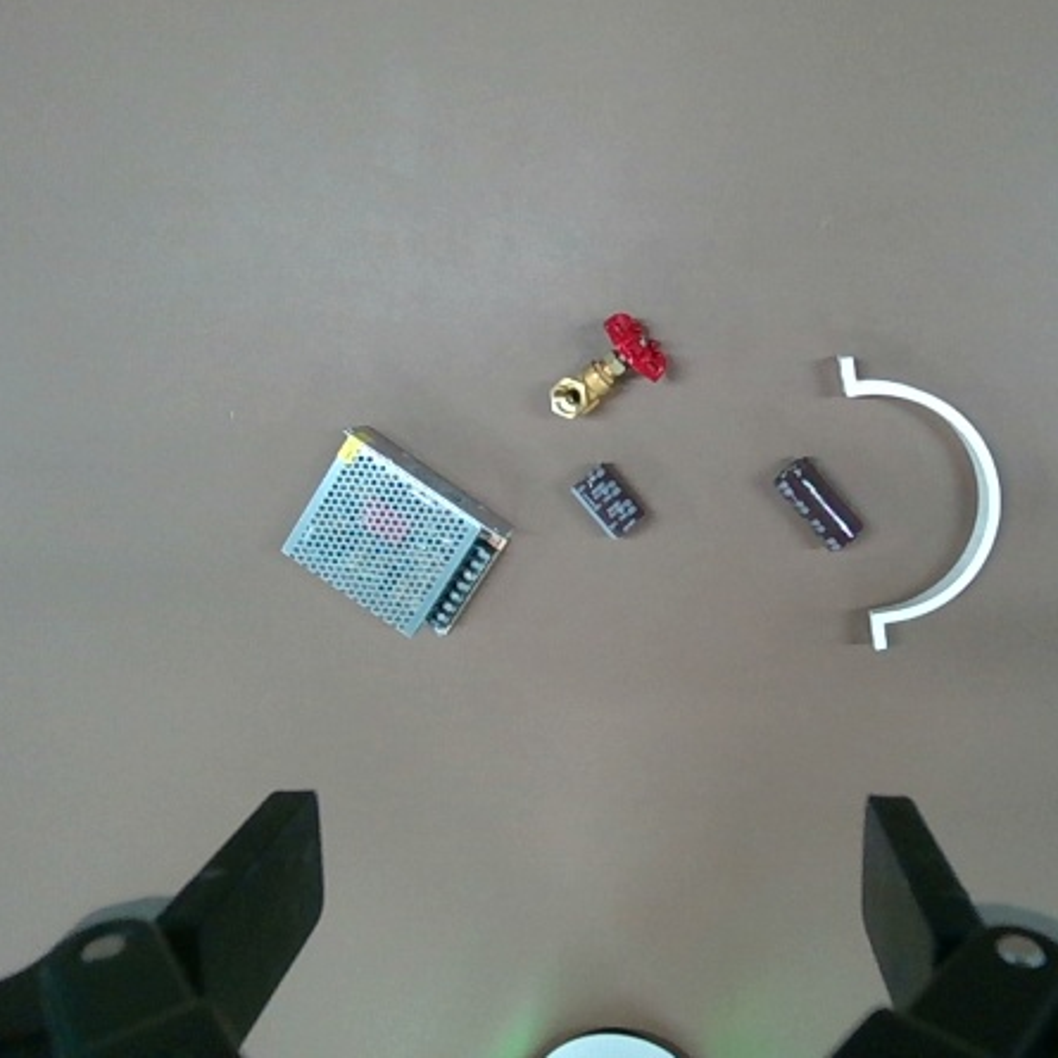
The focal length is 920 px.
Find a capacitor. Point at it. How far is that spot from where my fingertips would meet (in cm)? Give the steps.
Where the fingertips would meet: pixel (591, 845), depth ≈ 16.4 cm
Capacitor: pixel (816, 502), depth ≈ 61.0 cm
Forward = object depth − fingertip depth = 61.0 − 16.4 = 44.6 cm
Right of the fingertips ≈ 12.1 cm
Down from the fingertips ≈ -5.9 cm
Total distance = √(forward² + right² + down²) = √(44.6² + 12.1² + (-5.9)²) = 46.6 cm
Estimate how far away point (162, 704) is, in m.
0.708
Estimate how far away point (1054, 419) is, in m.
0.610
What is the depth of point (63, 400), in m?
0.674
